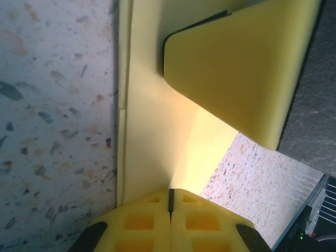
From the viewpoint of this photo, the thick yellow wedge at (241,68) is 5 centimeters away.
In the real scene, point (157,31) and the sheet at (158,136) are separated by 4 centimeters, point to point.
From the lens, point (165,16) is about 6 centimeters away.
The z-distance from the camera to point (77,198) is 6 centimeters.
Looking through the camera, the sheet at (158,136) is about 8 centimeters away.
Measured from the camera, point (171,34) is 7 centimeters away.
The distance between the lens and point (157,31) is 6 centimeters.
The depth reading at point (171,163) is 9 centimeters.
